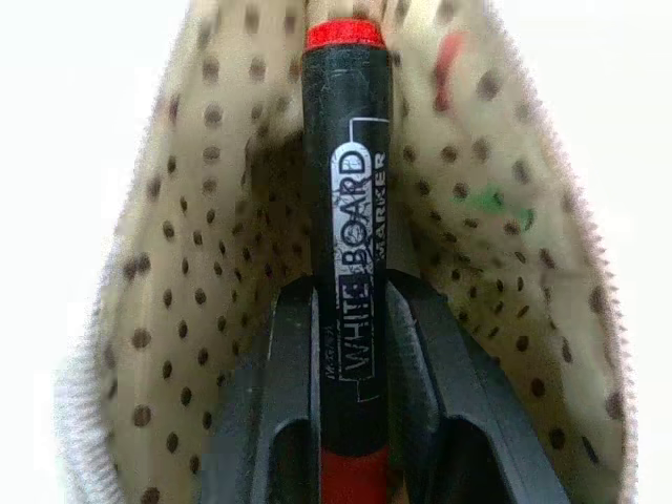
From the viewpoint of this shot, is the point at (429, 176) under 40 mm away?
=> No.
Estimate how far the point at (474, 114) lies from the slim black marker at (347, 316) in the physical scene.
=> roughly 47 mm
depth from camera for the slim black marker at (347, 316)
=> The slim black marker at (347, 316) sits about 86 mm away.
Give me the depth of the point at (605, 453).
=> Its depth is about 65 mm.
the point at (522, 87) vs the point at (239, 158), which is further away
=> The point at (239, 158) is the farther one.
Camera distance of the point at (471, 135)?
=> Roughly 81 mm.
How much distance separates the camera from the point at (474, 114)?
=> Roughly 78 mm from the viewpoint.
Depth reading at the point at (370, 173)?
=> That's 81 mm.
